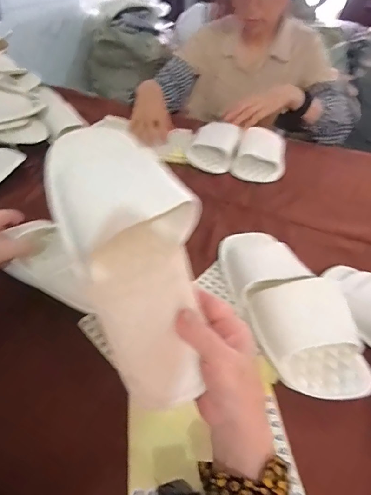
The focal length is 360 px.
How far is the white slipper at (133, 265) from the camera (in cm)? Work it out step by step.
Opposite edges: (80, 127), (194, 400)
Actual size parallel to the image plane ≈ 26.0 cm
Size in the image = √((194 − 80)² + (400 − 127)²) = 296 px
Depth = focal length × actual size / size in the image = 360 × 26.0 / 296 = 31.6 cm
